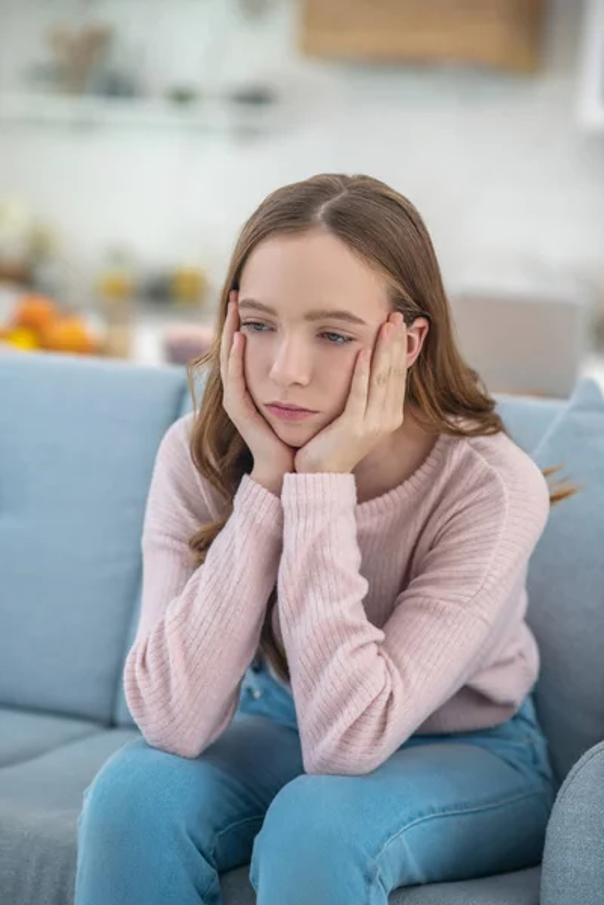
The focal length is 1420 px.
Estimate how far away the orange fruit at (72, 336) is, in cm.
270.1
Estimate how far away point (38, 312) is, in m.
2.713
